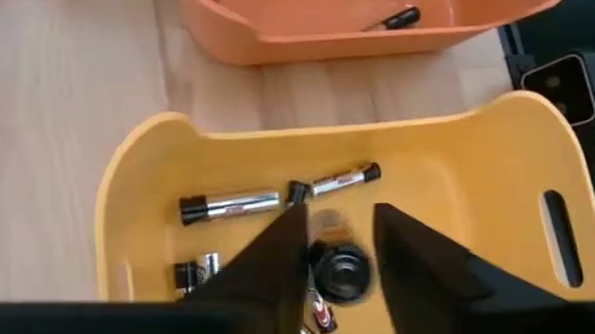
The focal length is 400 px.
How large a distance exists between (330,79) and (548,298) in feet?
0.670

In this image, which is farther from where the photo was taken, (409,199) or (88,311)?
(409,199)

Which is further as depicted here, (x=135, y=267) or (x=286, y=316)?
(x=135, y=267)

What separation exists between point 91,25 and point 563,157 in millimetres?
251

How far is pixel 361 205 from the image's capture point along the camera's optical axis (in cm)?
23.6

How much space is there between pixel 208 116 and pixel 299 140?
65 mm

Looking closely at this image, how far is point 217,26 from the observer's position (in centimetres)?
17.5

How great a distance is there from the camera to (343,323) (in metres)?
0.222

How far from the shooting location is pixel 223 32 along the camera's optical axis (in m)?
0.178

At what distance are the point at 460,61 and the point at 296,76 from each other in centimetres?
12.2

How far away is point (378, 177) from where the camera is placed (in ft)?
0.769

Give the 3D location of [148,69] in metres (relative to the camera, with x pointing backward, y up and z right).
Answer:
(-0.222, 0.054, -0.083)

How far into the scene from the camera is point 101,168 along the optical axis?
0.208m

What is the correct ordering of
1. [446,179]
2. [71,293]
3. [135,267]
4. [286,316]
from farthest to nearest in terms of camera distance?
1. [446,179]
2. [71,293]
3. [135,267]
4. [286,316]

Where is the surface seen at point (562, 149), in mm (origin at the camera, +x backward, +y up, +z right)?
(-183, 8, 124)

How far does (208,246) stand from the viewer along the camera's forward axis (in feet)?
0.700

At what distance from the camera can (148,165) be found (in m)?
0.160

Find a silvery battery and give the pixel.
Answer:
(342, 271)
